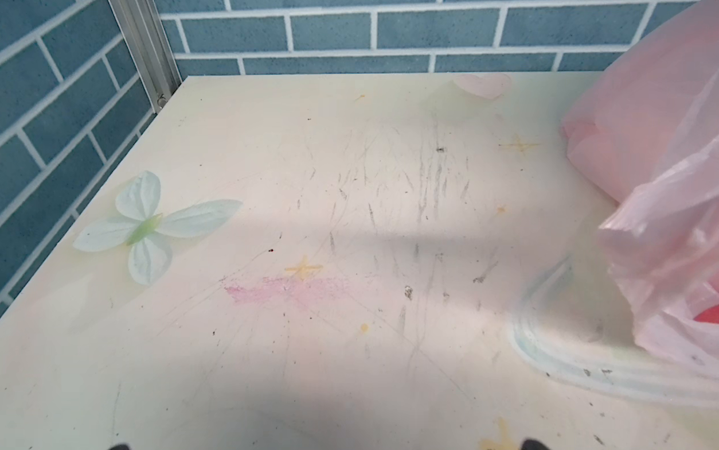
Input: Determine whether pixel (116, 259) or pixel (192, 12) is closer to the camera. Tell me briefly.
Output: It looks like pixel (116, 259) is nearer.
Input: Tell which is farther away: pixel (216, 430) or pixel (465, 178). Tell me briefly.
Output: Pixel (465, 178) is more distant.
Input: Along the viewing direction, how far away is pixel (249, 330) in cm? No need to be exact. Tell me briefly.
Output: That's 21 cm.
Input: Is pixel (704, 368) or pixel (76, 34) the nearer one? Tell me briefly.
Output: The nearer one is pixel (704, 368).
Input: How far apart, point to point, are pixel (116, 259) and pixel (465, 178) in cm? No need to be exact. Tell me briefly.
Output: About 25 cm, straight-line.
Input: In the actual world, pixel (76, 34) is how far from pixel (216, 430) in cm? No need to be exact. Tell me briefly.
Output: Roughly 36 cm.
